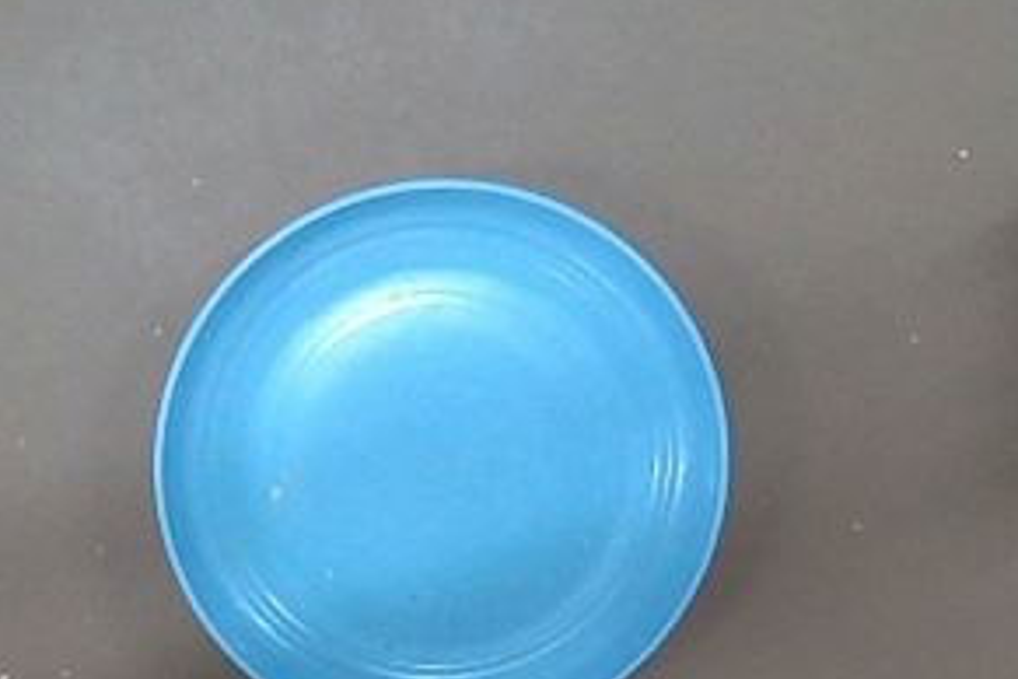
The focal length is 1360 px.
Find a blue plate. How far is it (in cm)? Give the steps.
Position in the image: (449, 449)
Edge pixels: (240, 664), (641, 263)
Span in the image = √((641 − 240)² + (664 − 263)²) = 567 px
Actual span ≈ 19.7 cm
Depth = focal length × actual span / span in the image = 1360 × 19.7 / 567 = 47.3 cm
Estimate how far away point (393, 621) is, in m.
0.49
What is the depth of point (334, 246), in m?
0.46
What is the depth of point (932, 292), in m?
0.48
